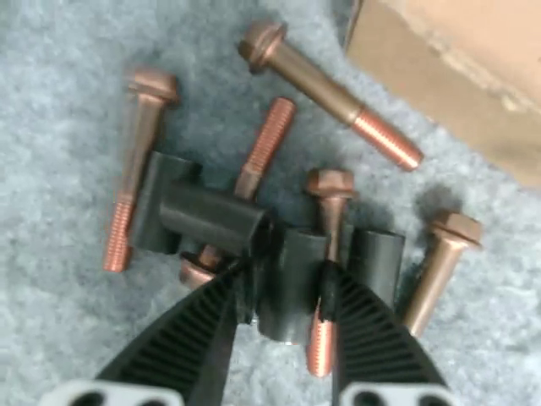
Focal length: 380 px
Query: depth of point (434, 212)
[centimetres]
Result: 14.0 centimetres.
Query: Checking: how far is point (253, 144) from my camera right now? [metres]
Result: It's about 0.139 metres away.
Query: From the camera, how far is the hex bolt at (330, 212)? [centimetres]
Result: Approximately 13.1 centimetres.
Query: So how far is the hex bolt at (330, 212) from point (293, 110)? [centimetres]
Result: Estimated: 3.8 centimetres.
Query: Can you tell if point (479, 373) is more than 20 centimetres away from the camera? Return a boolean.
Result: False
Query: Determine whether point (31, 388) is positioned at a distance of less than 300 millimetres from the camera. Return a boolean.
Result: True
